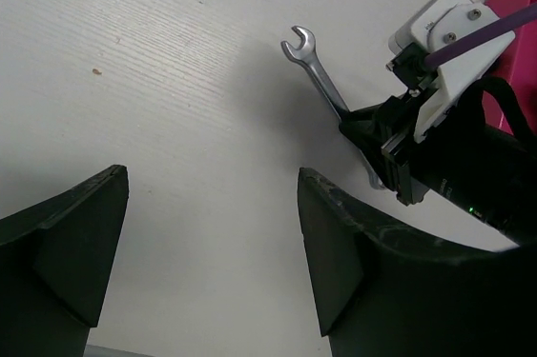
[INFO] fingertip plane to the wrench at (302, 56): 7.4 inches
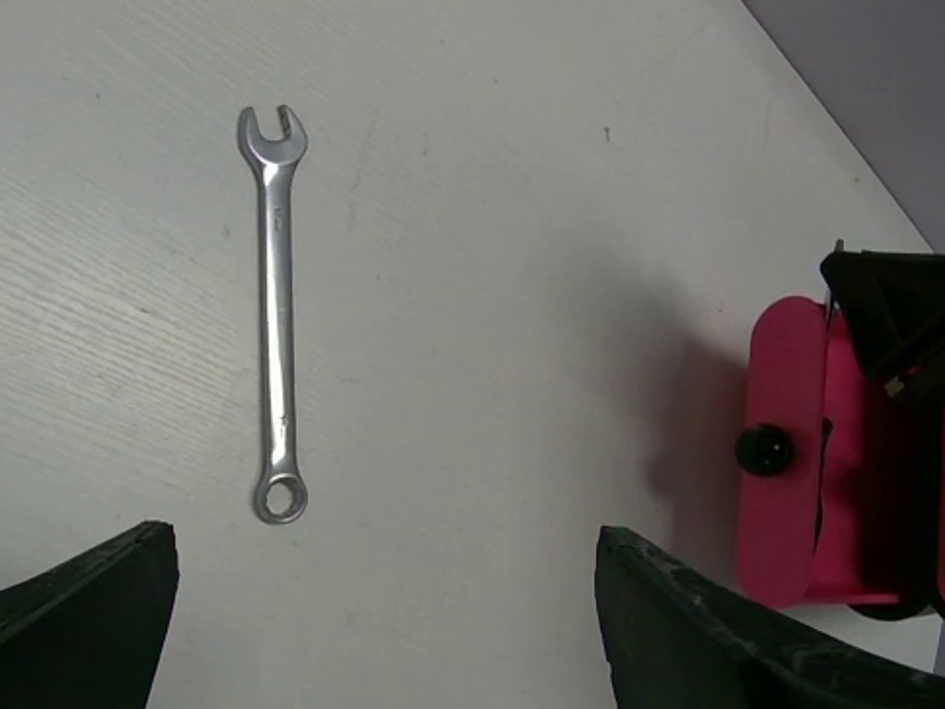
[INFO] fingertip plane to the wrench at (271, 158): 9.4 inches
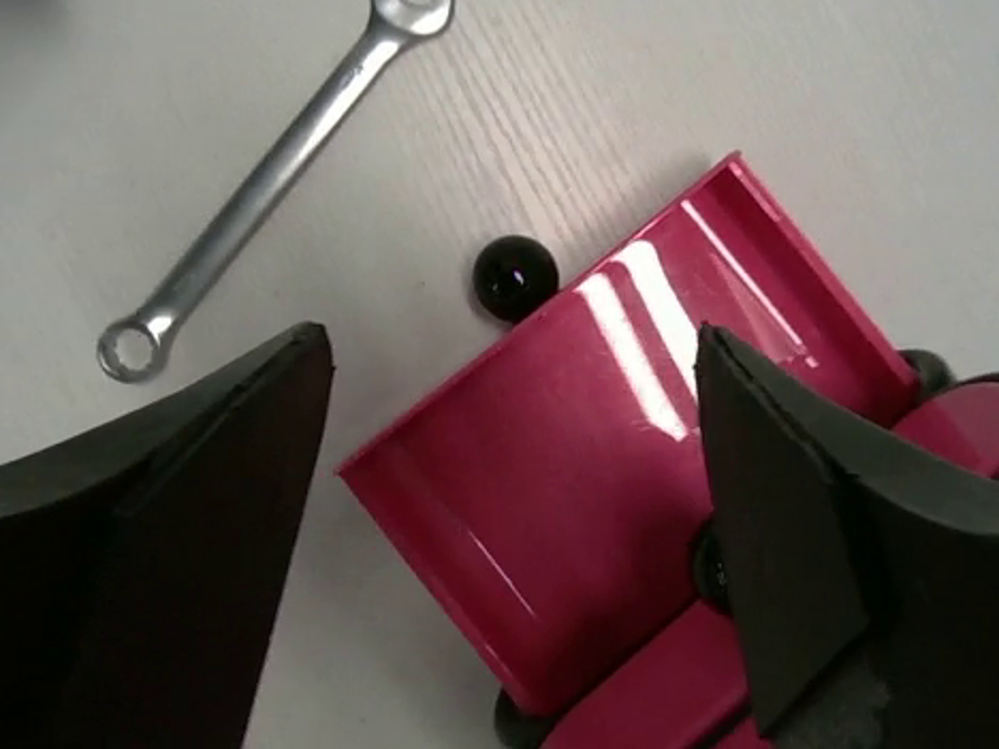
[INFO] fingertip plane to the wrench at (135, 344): 3.3 inches
